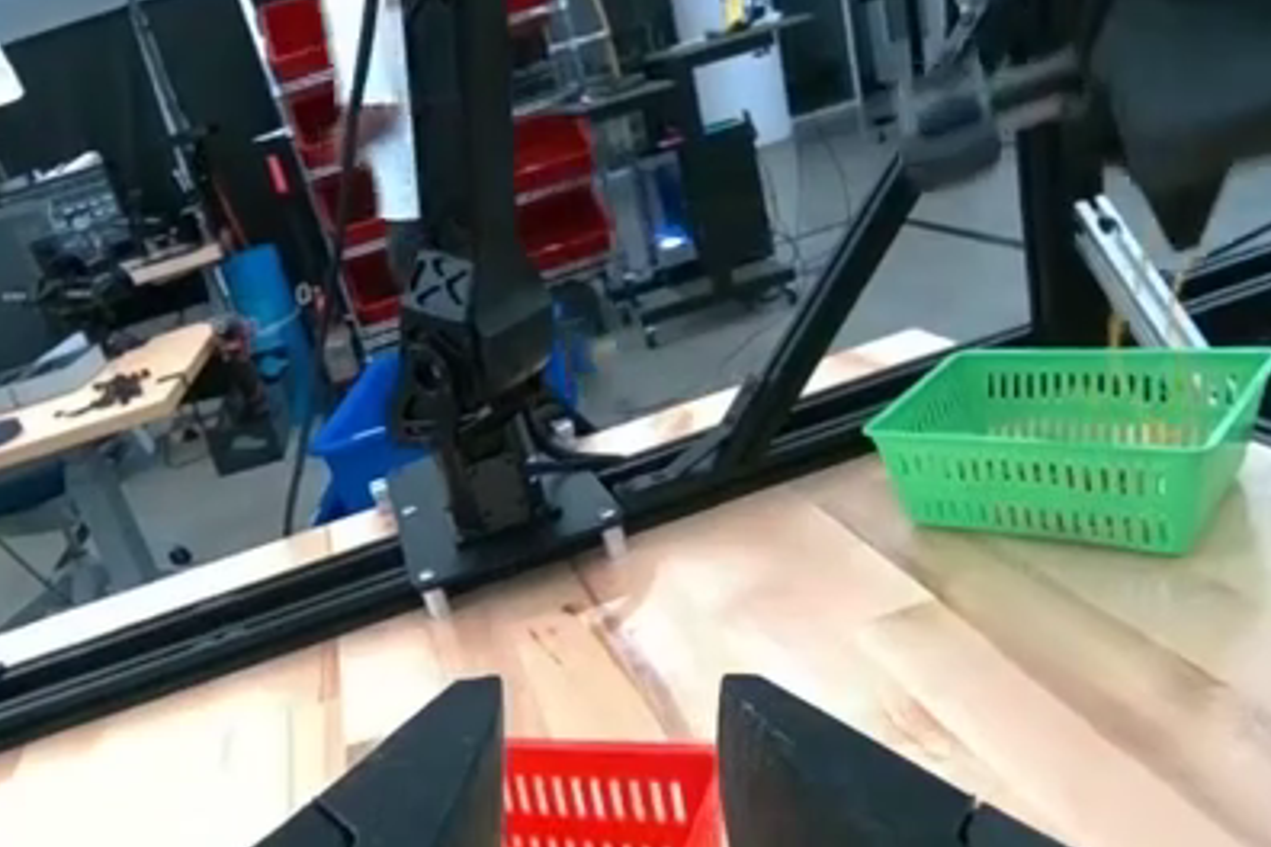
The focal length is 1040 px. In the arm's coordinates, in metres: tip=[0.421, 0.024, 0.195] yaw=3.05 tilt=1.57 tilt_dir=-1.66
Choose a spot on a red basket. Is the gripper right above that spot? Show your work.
Red basket: at (595, 803)
Where the gripper would land: below the picture
Error right in the picture ≈ -0.035 m
Error up in the picture ≈ 0.198 m
Picture right, in the arm's axes = (cos(yaw), sin(yaw)) = (cos(3.05), sin(3.05)) = (-0.996, 0.091)
Picture up, in the arm's axes = (-sin(yaw), cos(yaw)) = (-0.091, -0.996)
Move = error right · picture right + error up · picture up = -0.035 · (-0.996, 0.091) + 0.198 · (-0.091, -0.996) = (0.017, -0.200) m
Goal = tip + move = (0.421, 0.024) + (0.017, -0.200) = (0.438, -0.176) m
Length of the move = √(0.017² + (-0.200)²) = 0.201 m
Lined up (within 0.02 m)? 0.201 ≥ 0.02, so no
